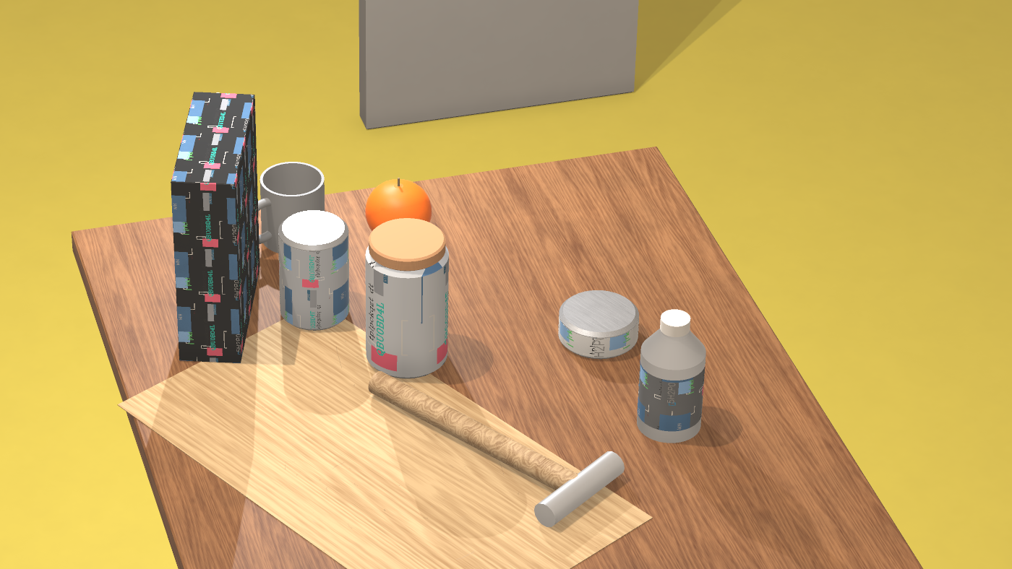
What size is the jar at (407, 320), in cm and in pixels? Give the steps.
True size ≈ 16.8 cm
Opposite edges: (407, 218), (407, 378)
Size in pixels = 378 − 218 = 160 px
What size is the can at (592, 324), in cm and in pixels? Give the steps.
True size ≈ 8.4 cm
Opposite edges: (559, 324), (638, 324)
Size in pixels = 638 − 559 = 79 px
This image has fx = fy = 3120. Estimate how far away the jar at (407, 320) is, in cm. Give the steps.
Depth = focal length × true size / size in pixels = 3120 × 16.8 / 160 = 327.6 cm
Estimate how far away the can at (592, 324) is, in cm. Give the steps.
Depth = focal length × true size / size in pixels = 3120 × 8.4 / 79 = 331.7 cm
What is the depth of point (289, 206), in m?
3.400
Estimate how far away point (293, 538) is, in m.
3.036
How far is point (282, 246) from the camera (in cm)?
327.5
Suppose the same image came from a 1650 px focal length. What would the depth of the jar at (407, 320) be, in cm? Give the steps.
Depth = focal length × true size / size in pixels = 1650 × 16.8 / 160 = 173.2 cm
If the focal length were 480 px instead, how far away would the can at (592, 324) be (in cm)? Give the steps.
Depth = focal length × true size / size in pixels = 480 × 8.4 / 79 = 51.0 cm
